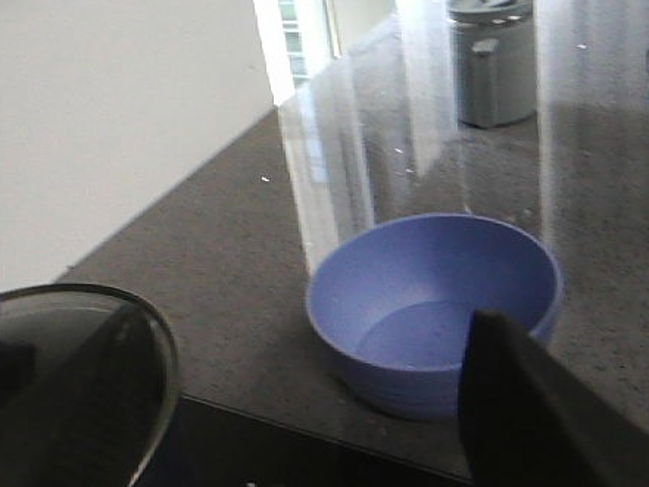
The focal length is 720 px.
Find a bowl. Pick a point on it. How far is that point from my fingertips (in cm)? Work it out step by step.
Where the fingertips would meet: pixel (309, 359), depth ≈ 11.6 cm
Bowl: pixel (393, 299), depth ≈ 48.1 cm
Forward = object depth − fingertip depth = 48.1 − 11.6 = 36.5 cm
Right of the fingertips ≈ 5.5 cm
Down from the fingertips ≈ 6.4 cm
Distance = √(forward² + right² + down²) = √(36.5² + 5.5² + 6.4²) = 37.5 cm
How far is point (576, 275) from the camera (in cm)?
50.7
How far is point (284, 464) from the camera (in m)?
0.40
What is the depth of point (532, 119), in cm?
72.9
